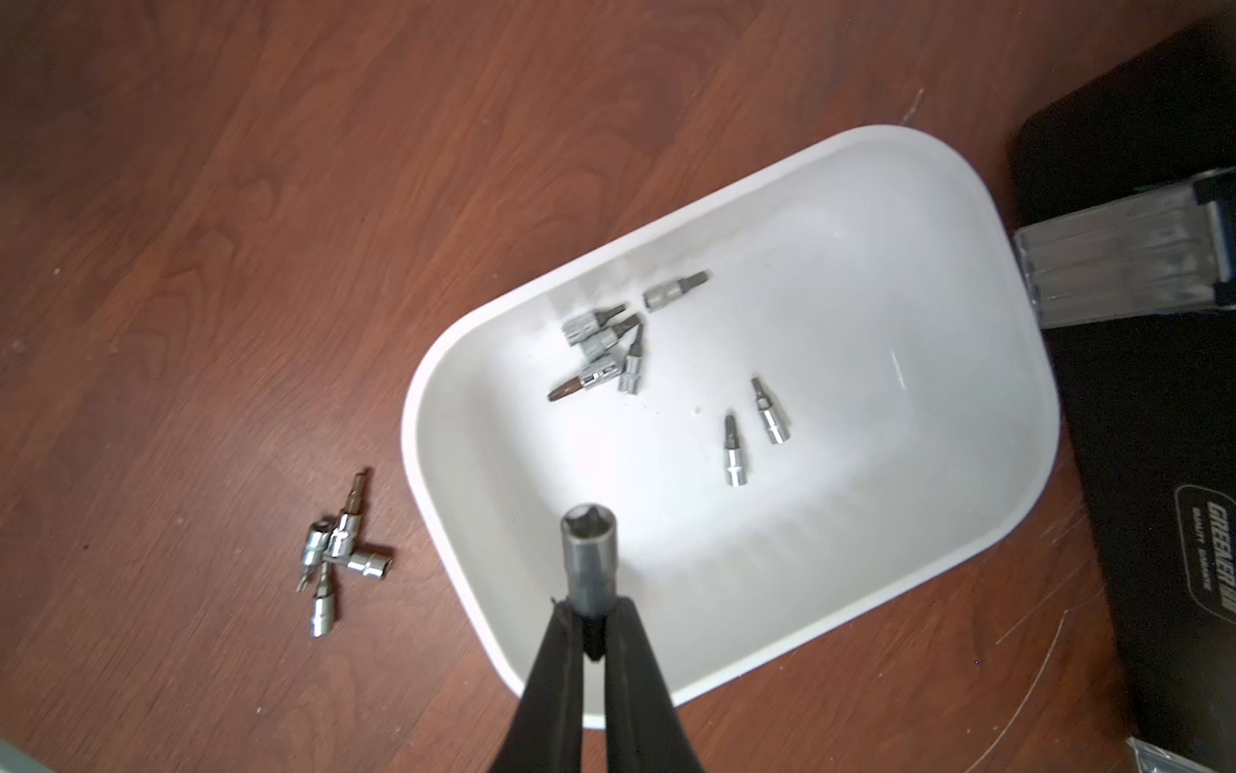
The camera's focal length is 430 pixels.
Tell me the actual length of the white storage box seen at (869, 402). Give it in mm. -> 251 millimeters
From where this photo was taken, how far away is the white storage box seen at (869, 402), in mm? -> 236 millimeters
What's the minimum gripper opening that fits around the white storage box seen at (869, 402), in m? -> 0.167 meters
